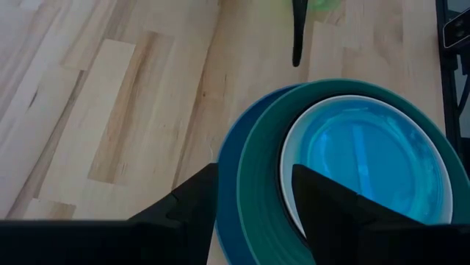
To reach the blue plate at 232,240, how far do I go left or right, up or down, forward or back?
15 millimetres to the left, 128 millimetres down, 94 millimetres forward
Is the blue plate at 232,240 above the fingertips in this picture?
no
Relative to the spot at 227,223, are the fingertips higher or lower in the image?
higher
